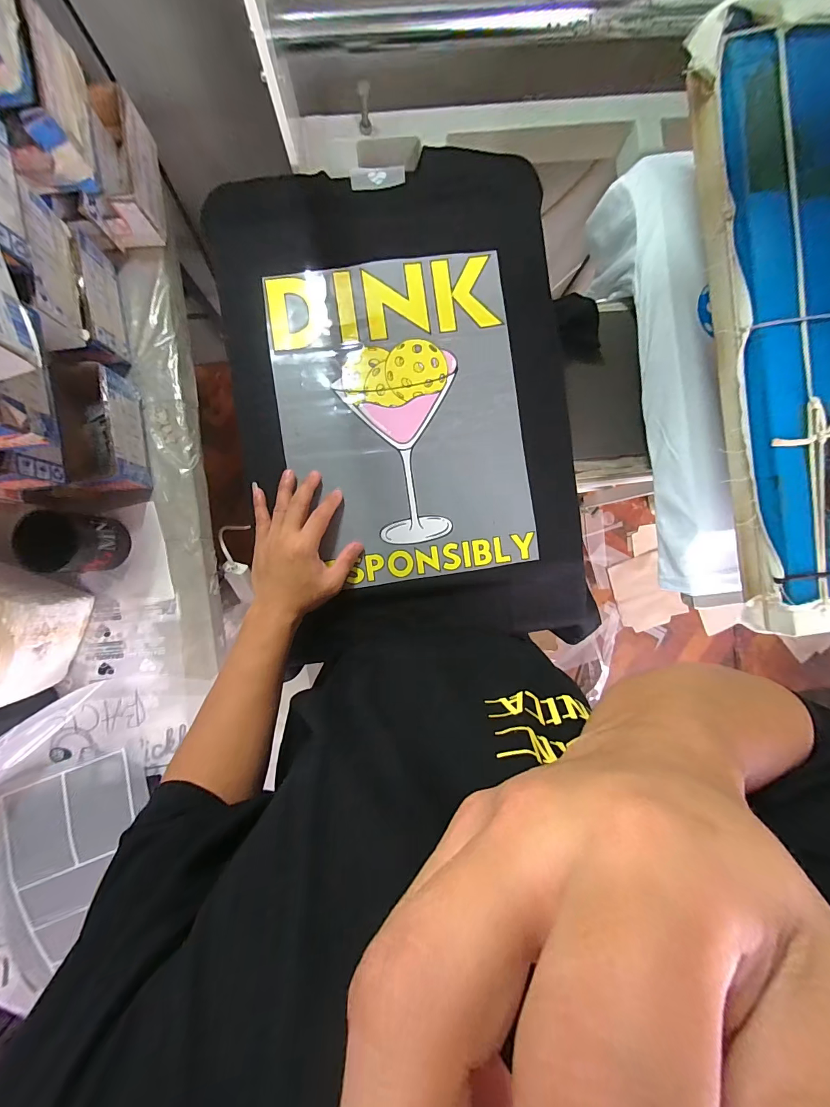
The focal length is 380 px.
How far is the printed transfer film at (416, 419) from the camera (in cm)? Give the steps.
Opposite edges: (376, 261), (421, 581)
Real size ≈ 39.5 cm
Apparent size = √((421 − 376)² + (581 − 261)²) = 323 px
Depth = focal length × real size / apparent size = 380 × 39.5 / 323 = 46.5 cm
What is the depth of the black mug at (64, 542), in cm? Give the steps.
Opposite edges: (10, 542), (132, 542)
Real size ≈ 16.4 cm
Apparent size = 132 − 10 = 122 px
Depth = focal length × real size / apparent size = 380 × 16.4 / 122 = 51.1 cm
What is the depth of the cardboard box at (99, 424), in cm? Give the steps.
Opposite edges: (91, 361), (110, 490)
Real size ≈ 18.4 cm
Apparent size = √((110 − 91)² + (490 − 361)²) = 130 px
Depth = focal length × real size / apparent size = 380 × 18.4 / 130 = 53.8 cm
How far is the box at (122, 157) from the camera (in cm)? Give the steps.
Opposite edges: (112, 83), (131, 251)
Real size ≈ 23.6 cm
Apparent size = √((131 − 112)² + (251 − 83)²) = 169 px
Depth = focal length × real size / apparent size = 380 × 23.6 / 169 = 53.1 cm
